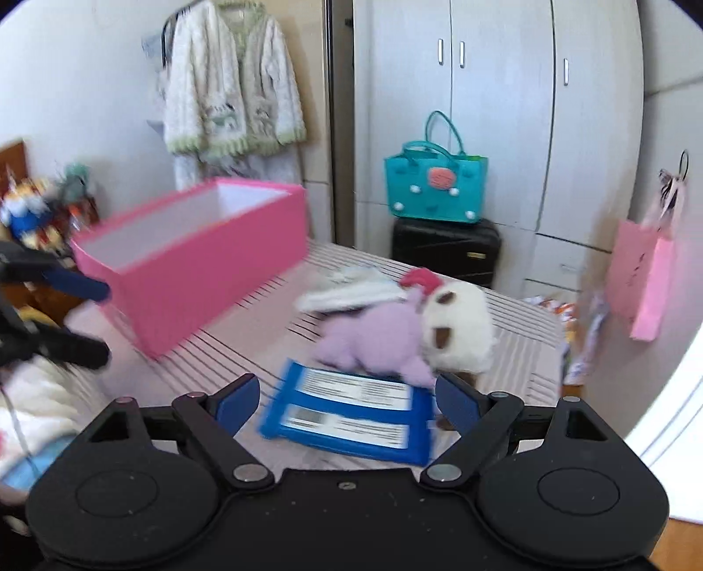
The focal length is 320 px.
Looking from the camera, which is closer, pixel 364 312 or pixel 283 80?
pixel 364 312

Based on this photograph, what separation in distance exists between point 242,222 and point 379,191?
916 millimetres

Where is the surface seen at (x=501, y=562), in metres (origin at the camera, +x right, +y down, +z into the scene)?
(0.022, 0.037, 0.032)

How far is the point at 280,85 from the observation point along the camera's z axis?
1042 millimetres

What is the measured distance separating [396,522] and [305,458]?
198 millimetres

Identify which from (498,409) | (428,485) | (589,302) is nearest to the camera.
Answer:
(428,485)

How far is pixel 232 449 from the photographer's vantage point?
0.207 ft

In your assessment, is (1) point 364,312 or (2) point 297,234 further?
(2) point 297,234

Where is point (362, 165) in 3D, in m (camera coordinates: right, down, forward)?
(0.059, -0.521, 1.145)

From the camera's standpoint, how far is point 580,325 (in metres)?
0.978

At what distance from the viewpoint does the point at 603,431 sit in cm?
6.4

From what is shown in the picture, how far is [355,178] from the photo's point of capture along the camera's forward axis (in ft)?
3.908

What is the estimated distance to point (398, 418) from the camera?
239mm

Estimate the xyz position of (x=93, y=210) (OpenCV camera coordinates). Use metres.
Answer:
(-1.030, -0.387, 0.998)

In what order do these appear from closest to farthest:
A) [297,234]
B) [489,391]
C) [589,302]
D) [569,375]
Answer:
[489,391]
[297,234]
[589,302]
[569,375]

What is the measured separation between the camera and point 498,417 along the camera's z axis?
0.262 feet

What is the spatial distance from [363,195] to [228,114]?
0.595m

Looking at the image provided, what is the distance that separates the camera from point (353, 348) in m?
0.289

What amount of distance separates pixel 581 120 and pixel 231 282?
1.114 meters

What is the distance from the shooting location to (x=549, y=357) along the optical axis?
0.306 m

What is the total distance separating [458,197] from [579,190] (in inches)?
17.93

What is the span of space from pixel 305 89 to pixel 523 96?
0.866 m

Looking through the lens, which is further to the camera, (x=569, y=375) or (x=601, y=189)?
(x=569, y=375)
